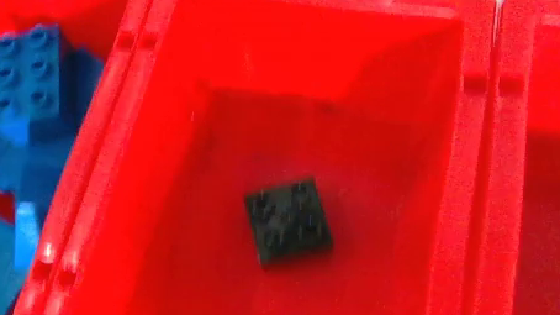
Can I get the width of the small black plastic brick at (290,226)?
A gripper closing on the small black plastic brick at (290,226) needs an opening of about 3.0 cm.
